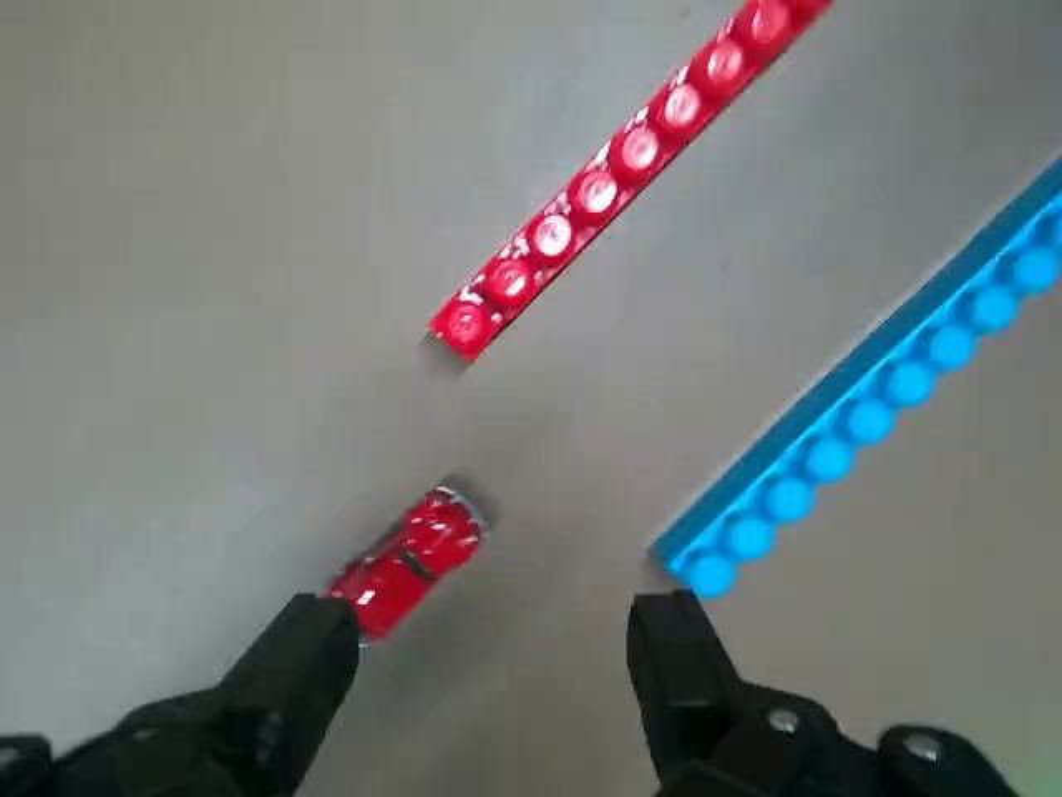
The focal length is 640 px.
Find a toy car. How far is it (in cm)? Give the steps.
Pixel: (437, 538)
Edge pixels: (385, 535), (432, 586)
Span in pixels = sqrt((432 - 385)**2 + (586 - 535)**2) = 69 px
Real span ~ 4.1 cm
Depth = focal length * real span / span in pixels = 640 * 4.1 / 69 = 38.0 cm
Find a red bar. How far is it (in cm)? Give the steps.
Pixel: (757, 34)
Edge pixels: (608, 144), (646, 183)
Span in pixels = sqrt((646 - 608)**2 + (183 - 144)**2) = 54 px
Real span ~ 2.9 cm
Depth = focal length * real span / span in pixels = 640 * 2.9 / 54 = 34.4 cm
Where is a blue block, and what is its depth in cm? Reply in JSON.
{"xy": [971, 299], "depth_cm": 36.8}
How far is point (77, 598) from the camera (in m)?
0.397
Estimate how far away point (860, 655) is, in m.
0.443
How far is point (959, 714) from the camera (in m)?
0.455
